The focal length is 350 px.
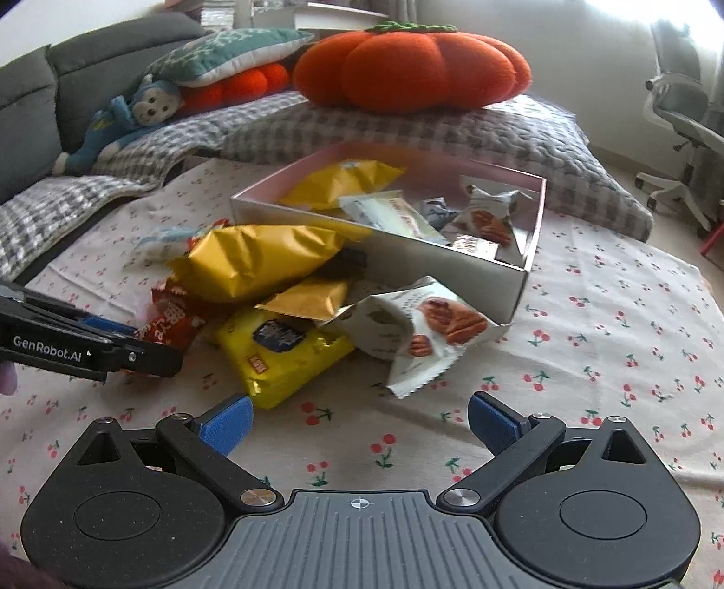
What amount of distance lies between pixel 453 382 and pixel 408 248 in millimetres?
91

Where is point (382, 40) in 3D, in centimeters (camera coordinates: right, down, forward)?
(2.7, -33.6, 36.8)

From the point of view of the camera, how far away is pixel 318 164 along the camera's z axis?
1.272ft

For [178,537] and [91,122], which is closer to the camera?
[178,537]

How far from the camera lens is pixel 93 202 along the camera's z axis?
367 mm

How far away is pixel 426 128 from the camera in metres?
0.41

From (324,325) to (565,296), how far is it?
0.639 feet

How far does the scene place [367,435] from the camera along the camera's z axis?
165 millimetres

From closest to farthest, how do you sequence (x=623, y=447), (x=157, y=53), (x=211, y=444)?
1. (x=623, y=447)
2. (x=211, y=444)
3. (x=157, y=53)

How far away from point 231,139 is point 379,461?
0.53m

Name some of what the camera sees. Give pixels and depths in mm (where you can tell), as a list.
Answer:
- orange pumpkin pillow (412, 66): 353 mm
- yellow biscuit pack (282, 354): 177 mm
- office chair (686, 117)
- white pecan packet (426, 331): 160 mm
- box (430, 266): 225 mm

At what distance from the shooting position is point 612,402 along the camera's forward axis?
167mm

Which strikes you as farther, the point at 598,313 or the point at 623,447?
the point at 598,313

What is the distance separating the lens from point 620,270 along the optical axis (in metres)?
0.27

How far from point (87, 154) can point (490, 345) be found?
0.86m

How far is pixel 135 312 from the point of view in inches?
9.90

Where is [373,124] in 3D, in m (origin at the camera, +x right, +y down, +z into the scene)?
(0.016, -0.231, 0.431)

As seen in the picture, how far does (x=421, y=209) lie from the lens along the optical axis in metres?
0.31
